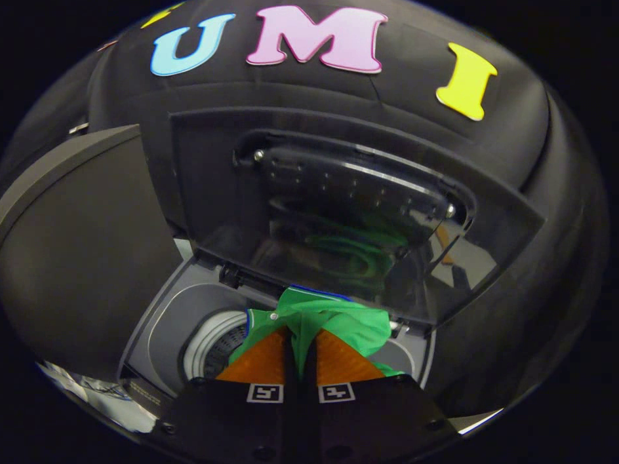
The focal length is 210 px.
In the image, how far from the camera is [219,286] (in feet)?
0.912

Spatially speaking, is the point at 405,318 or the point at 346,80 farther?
the point at 346,80

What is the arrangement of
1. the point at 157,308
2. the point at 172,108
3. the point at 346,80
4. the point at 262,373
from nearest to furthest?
1. the point at 262,373
2. the point at 157,308
3. the point at 346,80
4. the point at 172,108

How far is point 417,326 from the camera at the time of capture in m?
0.261

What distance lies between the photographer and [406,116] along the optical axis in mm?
476

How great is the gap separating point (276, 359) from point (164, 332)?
25.2 cm

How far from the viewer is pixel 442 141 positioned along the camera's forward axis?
0.500 metres

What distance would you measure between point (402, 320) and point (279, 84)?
71.4 centimetres

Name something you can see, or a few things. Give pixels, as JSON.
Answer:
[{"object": "green garment", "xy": [337, 319]}, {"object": "washing machine lid", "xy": [337, 204]}, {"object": "drum", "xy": [215, 349]}]

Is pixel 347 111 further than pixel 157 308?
Yes

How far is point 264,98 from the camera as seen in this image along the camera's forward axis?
506 millimetres

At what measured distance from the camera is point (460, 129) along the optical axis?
1.476 ft

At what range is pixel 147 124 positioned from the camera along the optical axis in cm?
56.3

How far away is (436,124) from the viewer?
18.42 inches

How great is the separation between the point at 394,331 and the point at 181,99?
95.0cm

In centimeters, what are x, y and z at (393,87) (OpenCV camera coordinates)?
(24.1, -46.9, 41.8)

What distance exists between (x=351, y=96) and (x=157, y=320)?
0.728 metres

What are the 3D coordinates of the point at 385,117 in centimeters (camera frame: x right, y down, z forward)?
(22.2, -38.0, 49.6)
